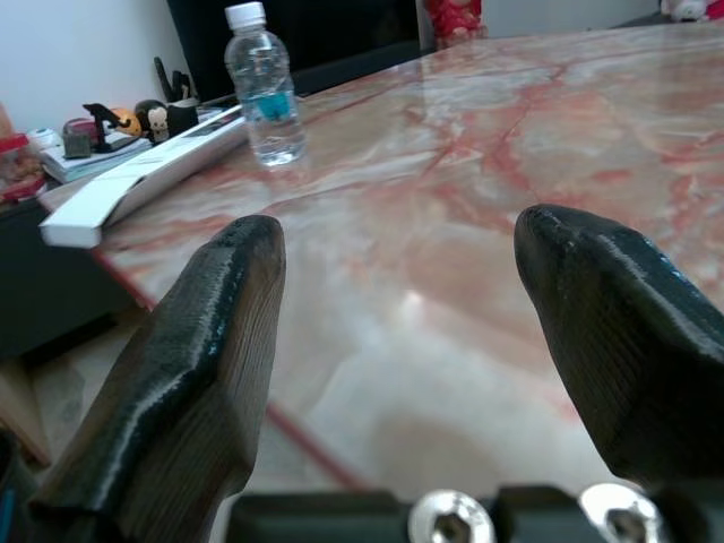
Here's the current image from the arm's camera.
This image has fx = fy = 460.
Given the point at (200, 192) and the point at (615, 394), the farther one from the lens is the point at (200, 192).
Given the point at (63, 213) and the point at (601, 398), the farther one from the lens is the point at (63, 213).
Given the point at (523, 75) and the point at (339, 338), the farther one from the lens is the point at (523, 75).
